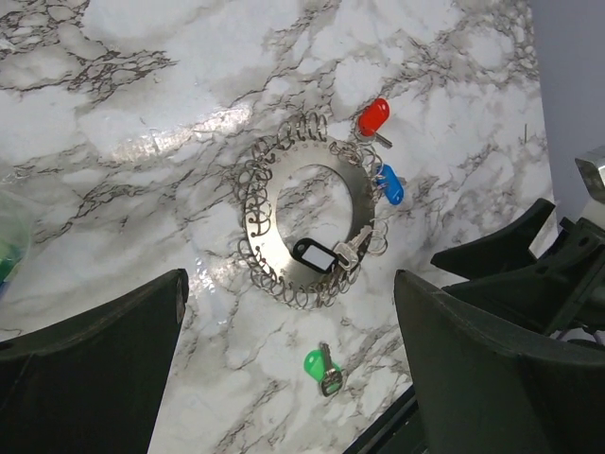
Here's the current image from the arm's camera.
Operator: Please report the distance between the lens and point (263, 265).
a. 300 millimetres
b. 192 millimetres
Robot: a.
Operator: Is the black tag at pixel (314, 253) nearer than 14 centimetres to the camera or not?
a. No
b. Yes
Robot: a.
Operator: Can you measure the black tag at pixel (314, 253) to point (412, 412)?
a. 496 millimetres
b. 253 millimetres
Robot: b.
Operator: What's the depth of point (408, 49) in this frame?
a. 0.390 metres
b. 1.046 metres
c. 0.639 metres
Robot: a.
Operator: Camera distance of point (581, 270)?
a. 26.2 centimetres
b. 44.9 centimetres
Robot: a.
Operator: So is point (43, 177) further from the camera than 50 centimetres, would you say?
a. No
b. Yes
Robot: a.
